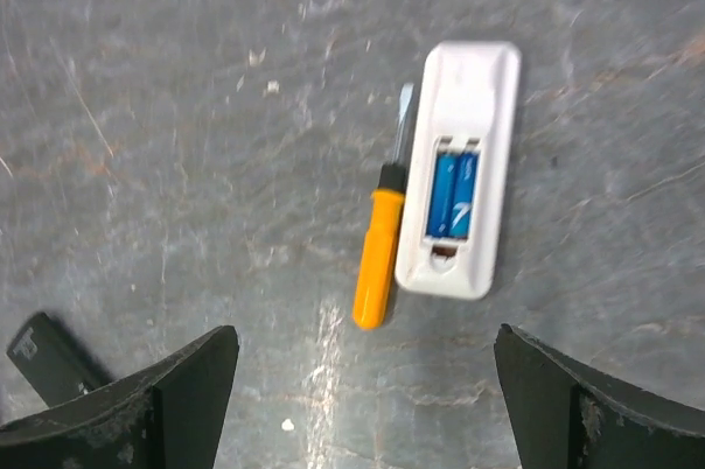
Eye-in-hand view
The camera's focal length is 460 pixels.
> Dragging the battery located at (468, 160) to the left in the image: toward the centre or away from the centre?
toward the centre
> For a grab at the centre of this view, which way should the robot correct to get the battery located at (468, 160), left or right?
right
